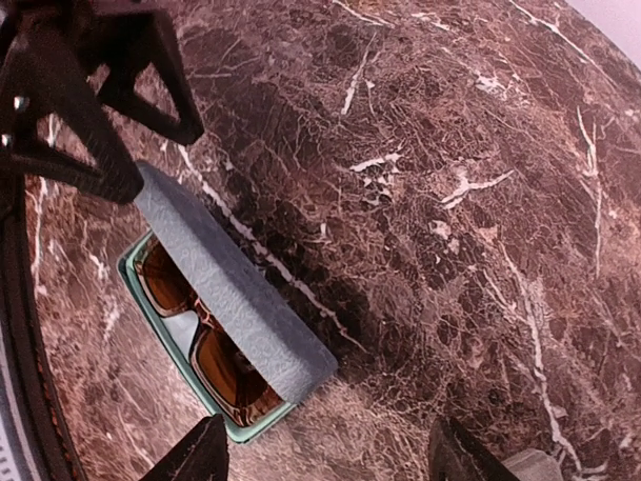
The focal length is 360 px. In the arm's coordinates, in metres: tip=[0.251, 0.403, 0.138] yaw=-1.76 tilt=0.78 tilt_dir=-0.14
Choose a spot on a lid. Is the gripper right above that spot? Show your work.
Lid: at (269, 334)
Where the gripper would land: (339, 402)
Error right in the picture ≈ -0.027 m
Error up in the picture ≈ 0.035 m
Picture right, in the arm's axes = (cos(yaw), sin(yaw)) = (cos(-1.76), sin(-1.76)) = (-0.188, -0.982)
Picture up, in the arm's axes = (-sin(yaw), cos(yaw)) = (0.982, -0.188)
Move = error right × picture right + error up × picture up = -0.027 × (-0.188, -0.982) + 0.035 × (0.982, -0.188) = (0.039, 0.020) m
Goal = tip + move = (0.251, 0.403) + (0.039, 0.020) = (0.290, 0.423) m
Length of the move = √(0.039² + 0.020²) = 0.044 m
Lined up (within 0.02 m)? 0.044 ≥ 0.02, so no
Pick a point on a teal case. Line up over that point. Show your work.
Teal case: at (239, 436)
Where the gripper would land: (339, 402)
Error right in the picture ≈ -0.060 m
Error up in the picture ≈ -0.022 m
Picture right, in the arm's axes = (cos(yaw), sin(yaw)) = (cos(-1.76), sin(-1.76)) = (-0.188, -0.982)
Picture up, in the arm's axes = (-sin(yaw), cos(yaw)) = (0.982, -0.188)
Move = error right × picture right + error up × picture up = -0.060 × (-0.188, -0.982) + (-0.022) × (0.982, -0.188) = (-0.010, 0.063) m
Goal = tip + move = (0.251, 0.403) + (-0.010, 0.063) = (0.241, 0.466) m
Length of the move = √((-0.010)² + 0.063²) = 0.064 m
Already lined up (within 0.02 m)? 0.064 ≥ 0.02, so no
